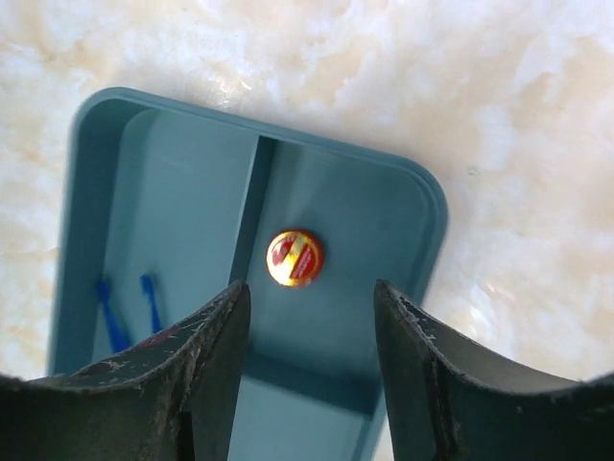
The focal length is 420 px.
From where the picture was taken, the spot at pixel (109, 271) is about 21.2 cm away.
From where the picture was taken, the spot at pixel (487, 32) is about 16.0 cm away.
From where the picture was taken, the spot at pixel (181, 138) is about 19.3 cm away.
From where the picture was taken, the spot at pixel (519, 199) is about 16.9 cm away.
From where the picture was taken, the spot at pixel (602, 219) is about 16.4 cm away.
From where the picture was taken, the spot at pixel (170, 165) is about 19.7 cm away.
